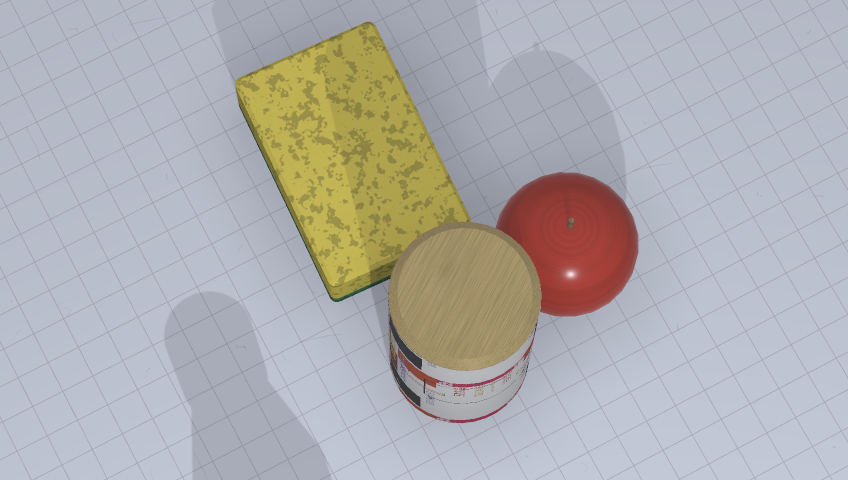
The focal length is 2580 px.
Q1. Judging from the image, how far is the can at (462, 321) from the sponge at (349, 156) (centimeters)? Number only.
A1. 14

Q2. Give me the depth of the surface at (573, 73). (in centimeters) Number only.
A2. 126

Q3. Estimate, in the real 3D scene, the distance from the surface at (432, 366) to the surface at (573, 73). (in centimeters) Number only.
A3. 22

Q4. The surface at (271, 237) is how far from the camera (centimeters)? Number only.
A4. 124

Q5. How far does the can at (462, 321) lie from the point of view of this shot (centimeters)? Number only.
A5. 110

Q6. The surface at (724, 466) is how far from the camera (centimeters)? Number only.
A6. 121

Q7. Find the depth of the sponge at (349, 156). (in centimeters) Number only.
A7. 121

